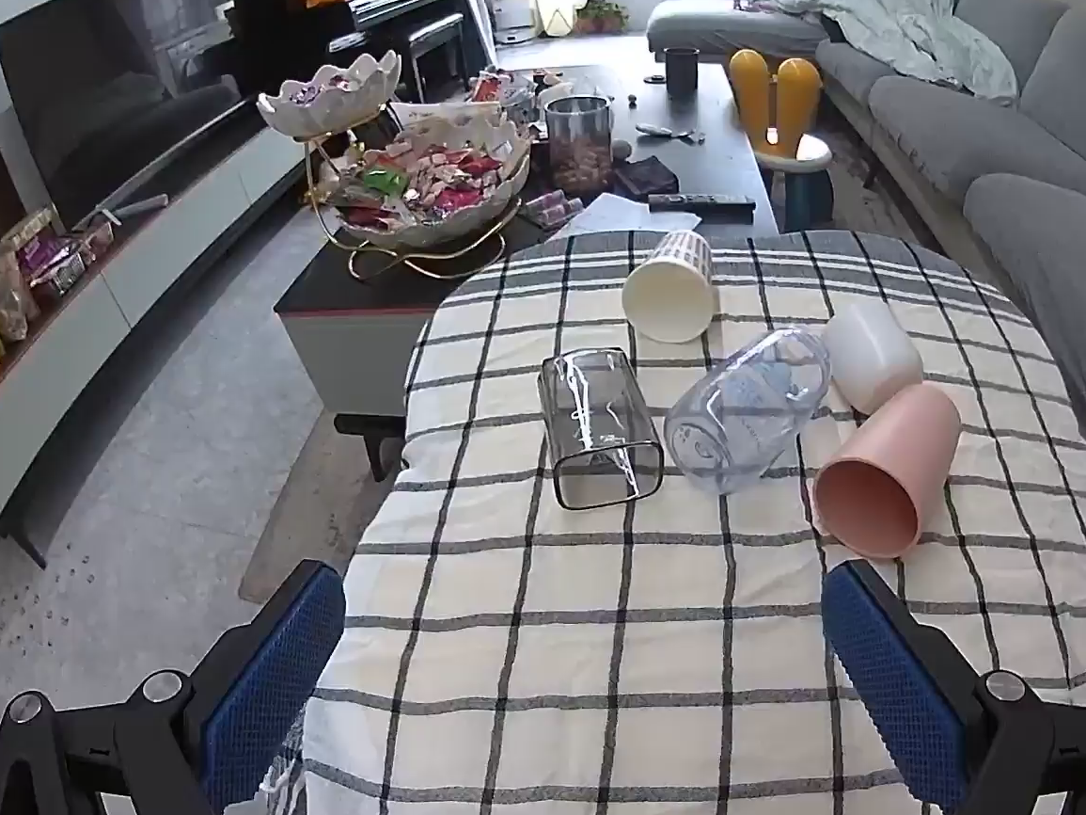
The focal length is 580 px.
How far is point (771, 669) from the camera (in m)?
0.28
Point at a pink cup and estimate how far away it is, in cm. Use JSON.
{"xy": [879, 490], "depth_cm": 32.6}
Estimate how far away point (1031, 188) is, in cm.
83.9
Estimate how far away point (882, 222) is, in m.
1.52
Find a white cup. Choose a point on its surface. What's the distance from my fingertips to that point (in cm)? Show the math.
Where the fingertips would meet: at (582, 552), depth ≈ 13.1 cm
White cup: at (670, 295), depth ≈ 43.7 cm
Ahead = object depth − fingertip depth = 43.7 − 13.1 = 30.6 cm
Right of the fingertips ≈ 6.7 cm
Down from the fingertips ≈ -11.7 cm
Total distance = √(ahead² + right² + down²) = √(30.6² + 6.7² + (-11.7)²) = 33.4 cm
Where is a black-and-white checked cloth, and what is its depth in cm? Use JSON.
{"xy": [587, 749], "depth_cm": 25.5}
